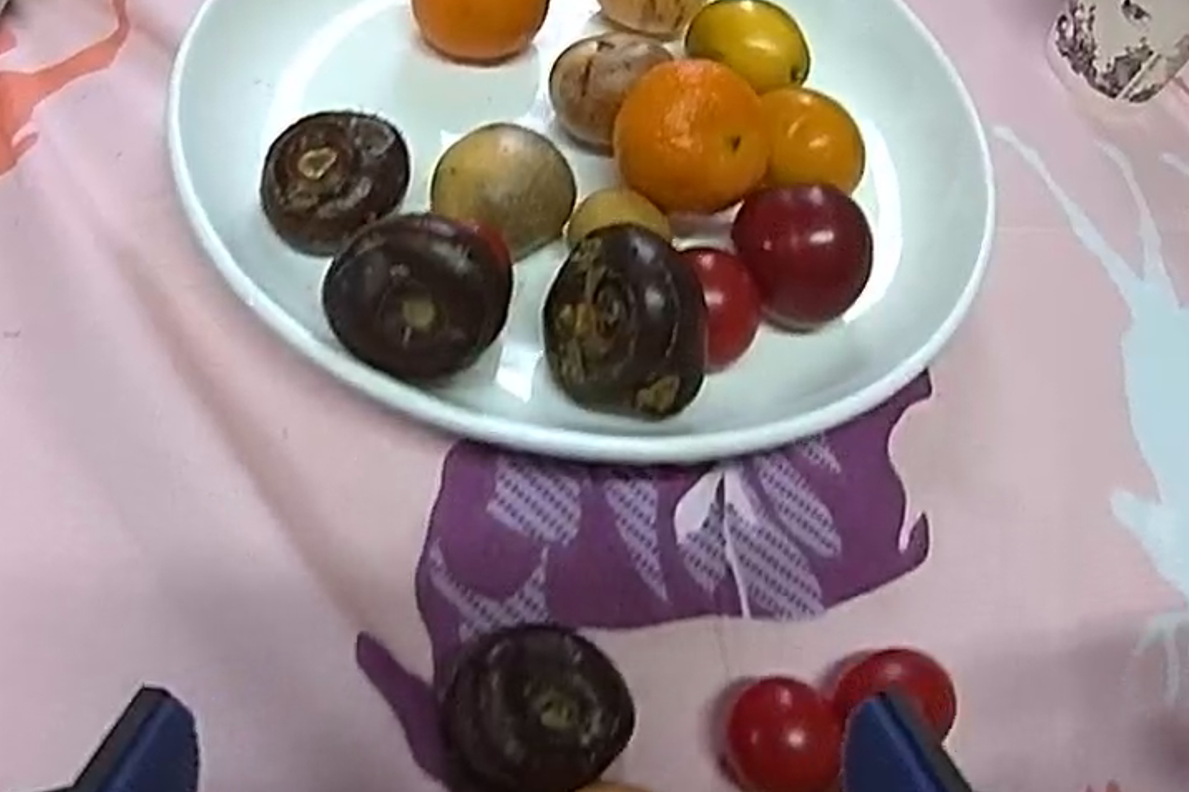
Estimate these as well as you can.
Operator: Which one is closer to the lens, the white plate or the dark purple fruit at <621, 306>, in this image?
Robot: dark purple fruit
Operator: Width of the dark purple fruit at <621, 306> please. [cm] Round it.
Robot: 4
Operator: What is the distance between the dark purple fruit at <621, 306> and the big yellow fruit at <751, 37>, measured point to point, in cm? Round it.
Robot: 12
